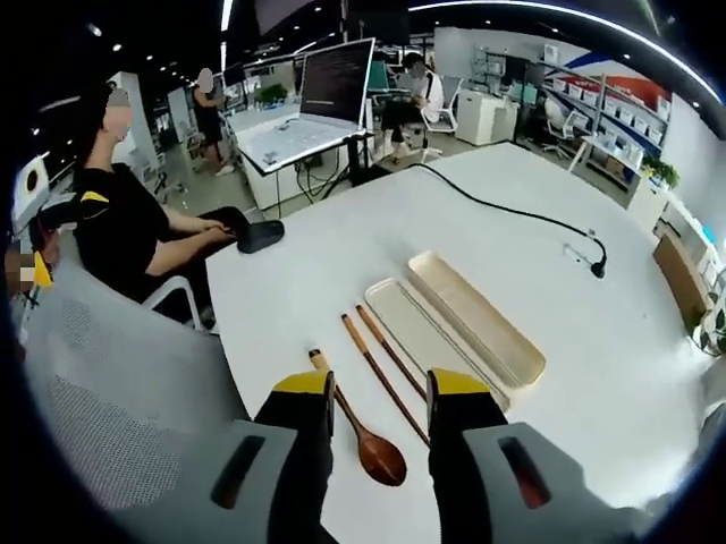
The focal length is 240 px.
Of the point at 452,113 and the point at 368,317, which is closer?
the point at 368,317

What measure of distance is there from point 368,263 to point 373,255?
0.065ft

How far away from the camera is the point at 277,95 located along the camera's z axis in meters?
2.203

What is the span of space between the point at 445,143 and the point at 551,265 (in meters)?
2.797

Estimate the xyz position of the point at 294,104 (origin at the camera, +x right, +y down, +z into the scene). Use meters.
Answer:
(-0.829, -1.691, 1.957)

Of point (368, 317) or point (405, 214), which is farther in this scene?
point (405, 214)

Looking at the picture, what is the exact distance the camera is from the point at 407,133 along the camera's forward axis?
6.921 feet

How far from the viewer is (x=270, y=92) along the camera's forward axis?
2.122m

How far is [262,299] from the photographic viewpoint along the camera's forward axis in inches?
13.32

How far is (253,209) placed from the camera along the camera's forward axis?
194.0 cm

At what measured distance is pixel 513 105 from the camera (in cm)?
278.5

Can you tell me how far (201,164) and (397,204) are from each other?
442.7 centimetres

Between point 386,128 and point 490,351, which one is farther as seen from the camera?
point 386,128

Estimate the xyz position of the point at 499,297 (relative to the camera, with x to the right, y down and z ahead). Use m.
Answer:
(0.186, 0.044, 0.320)

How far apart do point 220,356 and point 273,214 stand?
1719 mm

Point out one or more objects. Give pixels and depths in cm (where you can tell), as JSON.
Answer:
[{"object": "cable", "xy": [509, 212]}, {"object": "table", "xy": [340, 249], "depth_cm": 40.5}, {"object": "case", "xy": [474, 321], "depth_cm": 28.9}]

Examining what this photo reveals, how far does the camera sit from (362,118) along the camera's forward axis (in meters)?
0.499

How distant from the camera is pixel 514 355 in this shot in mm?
248
